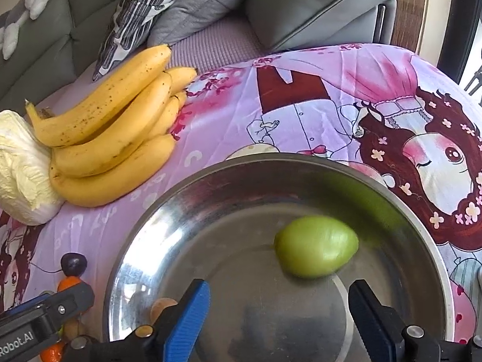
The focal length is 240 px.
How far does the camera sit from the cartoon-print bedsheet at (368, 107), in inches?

9.4 inches, roughly.

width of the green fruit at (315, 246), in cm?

I'd put it at 5.4 centimeters.

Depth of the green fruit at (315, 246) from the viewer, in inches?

5.7 inches, roughly.

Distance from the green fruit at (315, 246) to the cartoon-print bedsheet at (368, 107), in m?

It comes to 0.185 meters.

